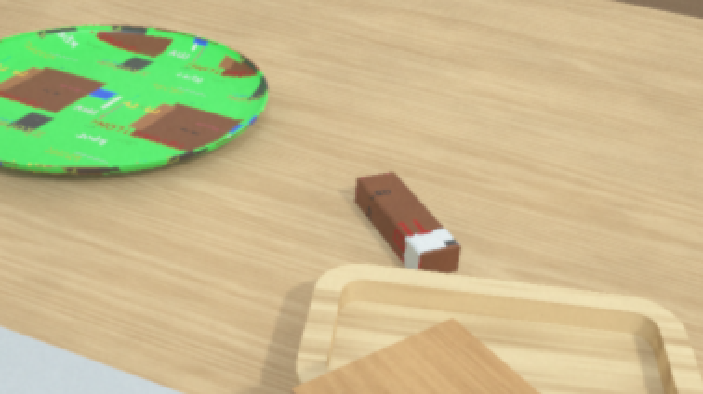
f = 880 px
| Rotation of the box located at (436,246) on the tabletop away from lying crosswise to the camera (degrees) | 66 |
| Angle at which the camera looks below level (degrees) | 32 |
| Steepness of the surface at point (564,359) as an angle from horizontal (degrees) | 0 |
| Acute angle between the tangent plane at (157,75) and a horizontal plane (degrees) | 0 |
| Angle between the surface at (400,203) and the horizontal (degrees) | 0 |
